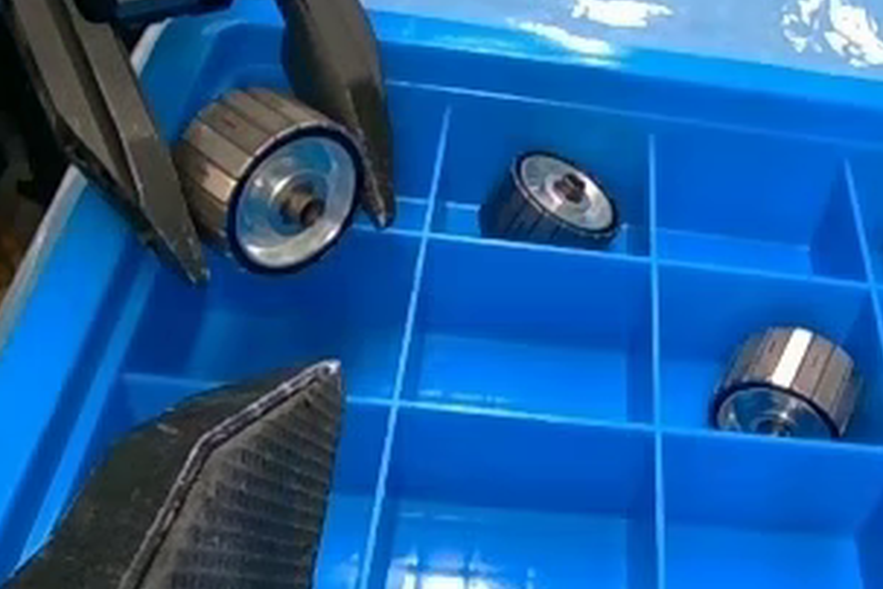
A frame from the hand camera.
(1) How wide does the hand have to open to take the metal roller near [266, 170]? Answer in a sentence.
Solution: Edge to edge, the metal roller near [266, 170] spans 0.04 metres.
